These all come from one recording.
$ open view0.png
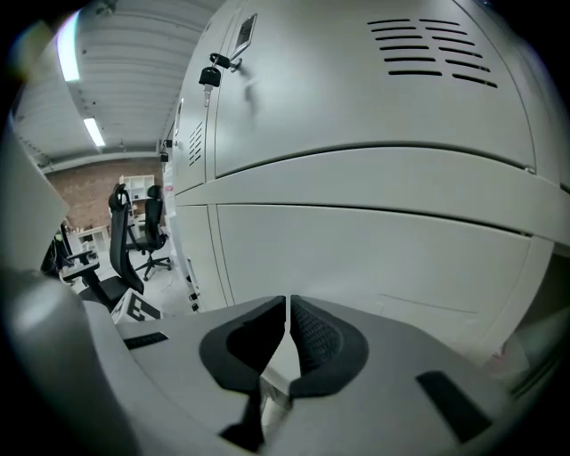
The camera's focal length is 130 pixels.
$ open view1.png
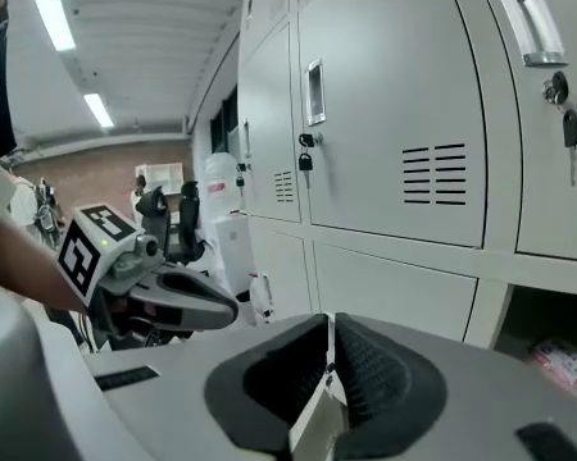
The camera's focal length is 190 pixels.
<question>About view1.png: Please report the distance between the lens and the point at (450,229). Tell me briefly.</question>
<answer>Roughly 15.5 centimeters from the viewpoint.</answer>
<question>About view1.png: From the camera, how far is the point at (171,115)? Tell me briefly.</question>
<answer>It's roughly 394.1 centimeters from the lens.</answer>
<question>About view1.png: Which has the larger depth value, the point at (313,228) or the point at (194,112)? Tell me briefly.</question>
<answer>Looks like the point at (194,112).</answer>
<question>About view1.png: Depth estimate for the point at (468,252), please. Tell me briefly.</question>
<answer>14.3 centimeters, roughly.</answer>
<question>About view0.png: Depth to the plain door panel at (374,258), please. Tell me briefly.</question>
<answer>The plain door panel at (374,258) sits about 6.6 centimeters away.</answer>
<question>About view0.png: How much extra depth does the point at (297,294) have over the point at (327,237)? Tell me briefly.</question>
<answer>The gap is 2.4 centimeters.</answer>
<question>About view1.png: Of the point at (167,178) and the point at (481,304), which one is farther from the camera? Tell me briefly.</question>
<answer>The point at (167,178), it's more distant.</answer>
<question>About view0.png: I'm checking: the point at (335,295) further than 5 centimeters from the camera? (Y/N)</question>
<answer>Y</answer>
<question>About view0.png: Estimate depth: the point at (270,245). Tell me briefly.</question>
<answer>That's 11.4 centimeters.</answer>
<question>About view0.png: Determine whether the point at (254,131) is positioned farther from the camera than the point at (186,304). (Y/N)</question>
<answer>N</answer>
